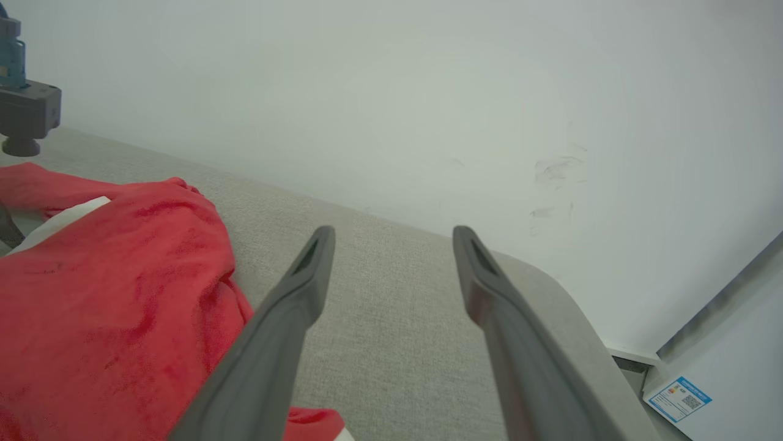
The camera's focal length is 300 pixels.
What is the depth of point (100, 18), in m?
0.512
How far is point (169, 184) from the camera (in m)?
0.260
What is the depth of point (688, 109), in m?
0.517
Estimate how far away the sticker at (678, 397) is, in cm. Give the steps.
Real span ≈ 8.6 cm
Edge pixels: (669, 384), (690, 414)
Span in pixels = √((690 − 669)² + (414 − 384)²) = 37 px
Depth = focal length × real span ÷ span in pixels = 300 × 8.6 ÷ 37 = 69.7 cm
